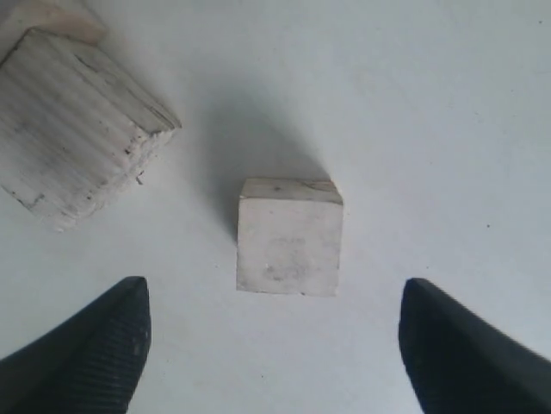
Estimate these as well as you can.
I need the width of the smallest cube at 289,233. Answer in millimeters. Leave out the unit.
38

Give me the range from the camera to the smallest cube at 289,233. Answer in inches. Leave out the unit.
6.3

